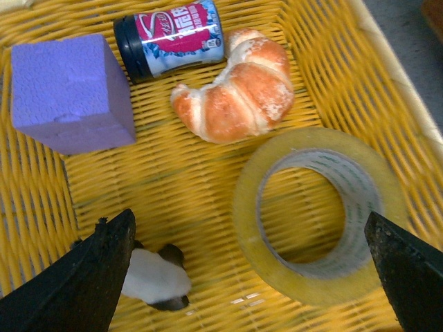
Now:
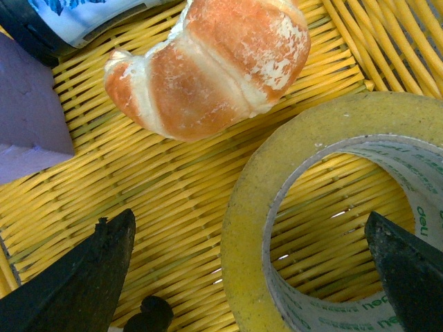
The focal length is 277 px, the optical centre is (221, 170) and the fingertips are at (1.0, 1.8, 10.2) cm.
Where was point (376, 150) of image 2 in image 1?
[323, 163]
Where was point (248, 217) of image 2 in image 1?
[251, 180]
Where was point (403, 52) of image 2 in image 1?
[344, 115]
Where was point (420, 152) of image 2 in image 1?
[344, 162]
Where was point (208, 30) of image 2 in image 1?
[243, 82]
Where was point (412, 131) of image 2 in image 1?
[340, 150]
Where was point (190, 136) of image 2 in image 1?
[219, 139]
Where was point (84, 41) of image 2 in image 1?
[160, 75]
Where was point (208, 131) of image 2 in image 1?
[230, 138]
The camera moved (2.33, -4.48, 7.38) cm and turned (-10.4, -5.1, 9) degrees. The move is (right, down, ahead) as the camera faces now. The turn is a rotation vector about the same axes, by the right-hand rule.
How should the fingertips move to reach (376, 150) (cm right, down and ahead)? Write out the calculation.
Same point in image 1: (323, 163)
Lens distortion: small
Corrected for the turn = (323, 163) rotated by (10.4, 5.1, -9) degrees = (349, 92)
Disparity in y = 92 − 150 = -58 px
Pixels from centre = 92 − 170 = -78 px
Depth = (focal length × move down − pixels from centre × move ahead) ÷ disparity = (277 × (-4.48) − (-78) × 7.38) ÷ (-58) = (-1240.96 − (-575.64)) ÷ (-58) = -665.32 ÷ (-58) = 11.5 cm
Right of the camera = (x − centre x) × depth ÷ focal length = (376 − 221) × 11.5 ÷ 277 = 6.4 cm
Down from the camera = (y − centre y) × depth ÷ focal length = (150 − 170) × 11.5 ÷ 277 = -0.8 cm
From the fingertips = (right, down, depth) − fingertips = (6.4, -0.8, 11.5) − (1.0, 1.8, 10.2) = (5.4, -2.6, 1.3) cm
Between the fingers? no
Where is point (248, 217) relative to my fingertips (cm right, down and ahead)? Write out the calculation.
Same point in image 1: (251, 180)
Lens distortion: small
Corrected for the turn = (251, 180) rotated by (10.4, 5.1, -9) degrees = (274, 122)
Disparity in y = 122 − 217 = -95 px
Pixels from centre = 122 − 170 = -48 px
Depth = (focal length × move down − pixels from centre × move ahead) ÷ disparity = (277 × (-4.48) − (-48) × 7.38) ÷ (-95) = (-1240.96 − (-354.24)) ÷ (-95) = -886.72 ÷ (-95) = 9.3 cm
Right of the camera = (x − centre x) × depth ÷ focal length = (248 − 221) × 9.3 ÷ 277 = 0.9 cm
Down from the camera = (y − centre y) × depth ÷ focal length = (217 − 170) × 9.3 ÷ 277 = 1.6 cm
From the fingertips = (right, down, depth) − fingertips = (0.9, 1.6, 9.3) − (1.0, 1.8, 10.2) = (-0.1, -0.2, -0.9) cm
Between the fingers? yes
